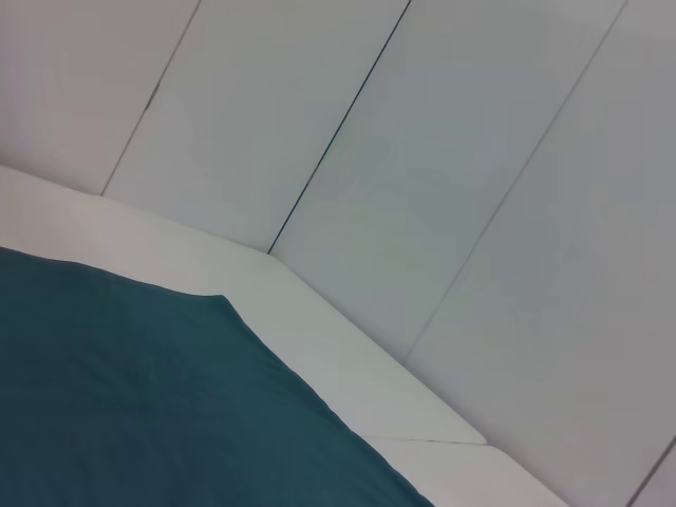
Relative to the camera, the white panelled wall at (x=423, y=160) sits at a depth of 110.6 cm.
Depth-wise, of the surface at (x=321, y=135) and the shirt at (x=127, y=400), the nearer is the shirt at (x=127, y=400).
The depth of the surface at (x=649, y=293) is 84.8 cm.
Checking the surface at (x=235, y=193) against the surface at (x=147, y=223), the farther from the camera turns out to be the surface at (x=235, y=193).
